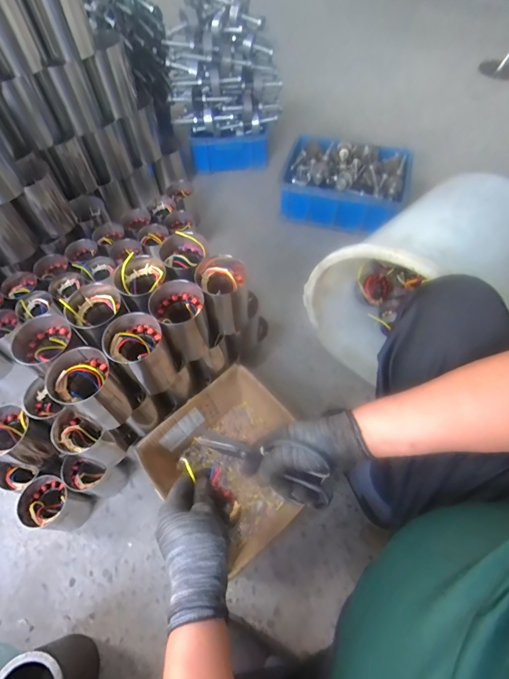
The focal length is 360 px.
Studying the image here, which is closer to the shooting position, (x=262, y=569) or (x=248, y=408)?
(x=262, y=569)

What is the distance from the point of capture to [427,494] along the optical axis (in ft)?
1.807

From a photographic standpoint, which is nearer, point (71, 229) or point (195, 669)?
point (195, 669)

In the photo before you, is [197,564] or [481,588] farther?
[197,564]

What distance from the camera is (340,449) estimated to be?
0.405 meters

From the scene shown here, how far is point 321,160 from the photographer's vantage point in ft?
3.626

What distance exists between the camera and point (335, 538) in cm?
73.4

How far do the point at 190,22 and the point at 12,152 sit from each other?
62.0 centimetres

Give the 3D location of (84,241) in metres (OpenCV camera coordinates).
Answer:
(-0.476, -0.275, 0.997)

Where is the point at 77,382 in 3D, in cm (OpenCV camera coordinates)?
(-28.5, 6.9, 57.2)

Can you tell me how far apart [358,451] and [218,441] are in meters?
0.185

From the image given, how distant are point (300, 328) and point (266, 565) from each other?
56.7 centimetres

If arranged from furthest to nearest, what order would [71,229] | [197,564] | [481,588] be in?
[71,229] > [197,564] > [481,588]

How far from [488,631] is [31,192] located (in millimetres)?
1104

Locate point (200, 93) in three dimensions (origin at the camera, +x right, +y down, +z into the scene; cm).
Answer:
(-16.4, -75.3, 108.7)

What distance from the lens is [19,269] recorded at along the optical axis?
0.956m

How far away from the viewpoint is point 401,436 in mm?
391

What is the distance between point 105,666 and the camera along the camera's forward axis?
635mm

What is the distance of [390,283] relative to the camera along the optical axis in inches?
36.84

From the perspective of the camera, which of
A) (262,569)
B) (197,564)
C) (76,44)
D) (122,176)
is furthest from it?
(122,176)

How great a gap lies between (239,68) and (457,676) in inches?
51.97

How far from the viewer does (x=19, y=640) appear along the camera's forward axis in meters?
0.655

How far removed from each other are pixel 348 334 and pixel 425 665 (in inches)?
27.51
